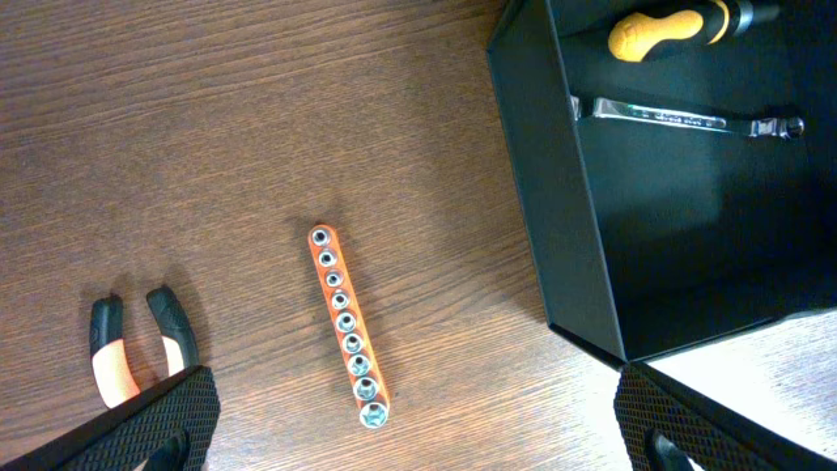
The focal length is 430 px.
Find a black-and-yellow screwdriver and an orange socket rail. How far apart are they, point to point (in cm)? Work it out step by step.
Black-and-yellow screwdriver: pixel (678, 26), depth ≈ 24.0 cm
Orange socket rail: pixel (323, 242), depth ≈ 24.1 cm
Difference across the image ≈ 23.7 cm
Depth difference = 24.1 - 24.0 = 0.1 cm
Distance = √(difference across the image² + depth difference²) = √(23.7² + 0.1²) = 23.7 cm
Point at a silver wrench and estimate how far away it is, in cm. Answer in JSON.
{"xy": [786, 128], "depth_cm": 27.5}
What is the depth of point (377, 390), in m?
0.241
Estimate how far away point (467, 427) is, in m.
0.269
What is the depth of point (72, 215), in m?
0.246
